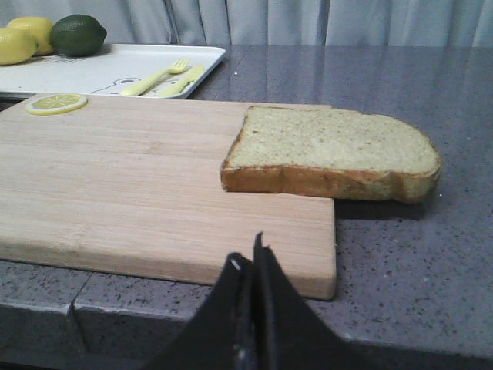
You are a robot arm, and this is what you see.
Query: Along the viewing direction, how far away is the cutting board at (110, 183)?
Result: Approx. 26.7cm.
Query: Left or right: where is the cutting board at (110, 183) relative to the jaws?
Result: Left.
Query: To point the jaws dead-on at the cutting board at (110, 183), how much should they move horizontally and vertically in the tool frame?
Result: Left: 9.8cm, down: 2.7cm.
